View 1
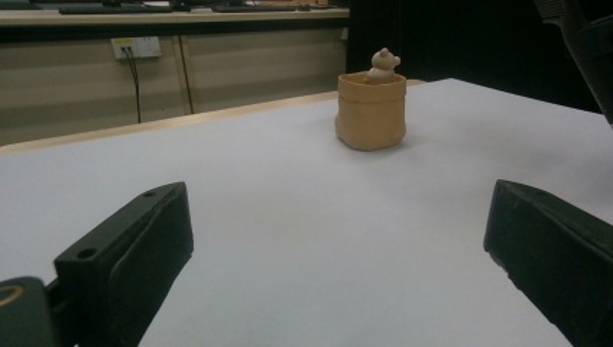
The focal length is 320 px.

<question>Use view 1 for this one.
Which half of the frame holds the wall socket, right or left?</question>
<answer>left</answer>
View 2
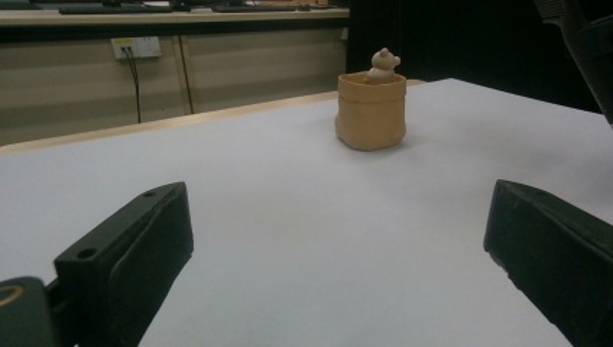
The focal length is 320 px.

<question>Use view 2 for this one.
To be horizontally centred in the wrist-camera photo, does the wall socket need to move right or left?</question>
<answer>right</answer>
